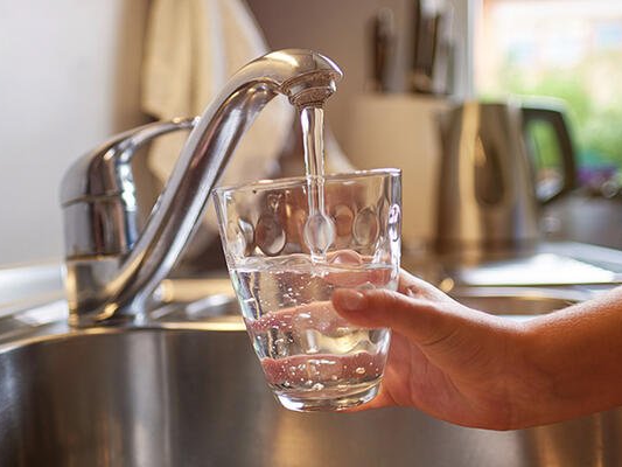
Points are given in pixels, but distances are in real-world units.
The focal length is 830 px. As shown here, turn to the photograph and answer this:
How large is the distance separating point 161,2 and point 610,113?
4.78ft

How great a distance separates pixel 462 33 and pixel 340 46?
39 centimetres

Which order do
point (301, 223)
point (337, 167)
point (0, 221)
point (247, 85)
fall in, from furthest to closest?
1. point (337, 167)
2. point (0, 221)
3. point (247, 85)
4. point (301, 223)

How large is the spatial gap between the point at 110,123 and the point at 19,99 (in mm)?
199

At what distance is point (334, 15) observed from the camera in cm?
159

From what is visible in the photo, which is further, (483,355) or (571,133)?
(571,133)

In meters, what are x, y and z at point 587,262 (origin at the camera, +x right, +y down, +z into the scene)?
(0.34, 0.04, 1.03)

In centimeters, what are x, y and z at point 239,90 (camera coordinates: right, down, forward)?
(-4, -9, 50)

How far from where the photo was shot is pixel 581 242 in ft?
6.00

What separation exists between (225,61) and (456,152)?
1.66 ft

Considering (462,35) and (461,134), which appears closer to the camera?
(461,134)

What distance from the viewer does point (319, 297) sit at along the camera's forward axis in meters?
0.37

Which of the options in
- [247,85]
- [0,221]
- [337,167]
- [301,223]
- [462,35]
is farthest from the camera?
[462,35]

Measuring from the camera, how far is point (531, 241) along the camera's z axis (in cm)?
139

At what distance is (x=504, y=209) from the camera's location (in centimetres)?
139

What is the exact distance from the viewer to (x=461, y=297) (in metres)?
0.75

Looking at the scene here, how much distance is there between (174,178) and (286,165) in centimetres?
72

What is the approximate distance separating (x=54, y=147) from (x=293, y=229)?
0.50m

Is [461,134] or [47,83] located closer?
[47,83]

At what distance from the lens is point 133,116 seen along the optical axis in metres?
1.01

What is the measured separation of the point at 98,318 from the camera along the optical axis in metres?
0.63

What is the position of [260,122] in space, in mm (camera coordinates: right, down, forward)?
(-65, -144, 1068)

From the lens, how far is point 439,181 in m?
1.48
